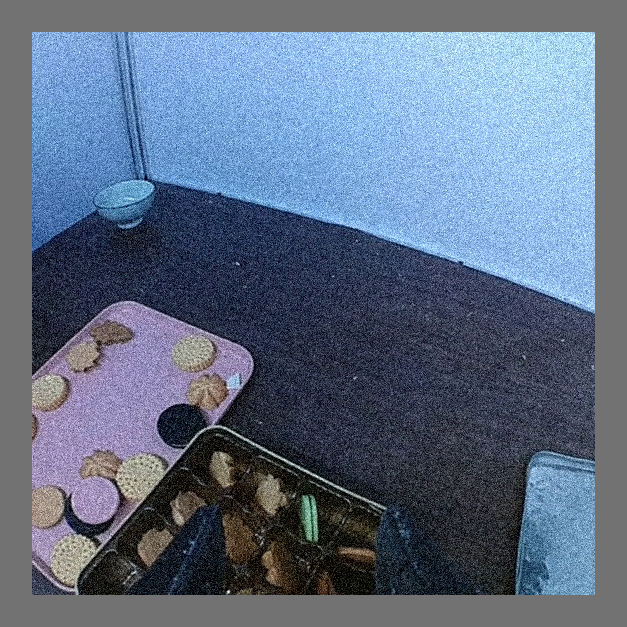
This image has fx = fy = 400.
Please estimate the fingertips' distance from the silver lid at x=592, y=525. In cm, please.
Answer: 37.3
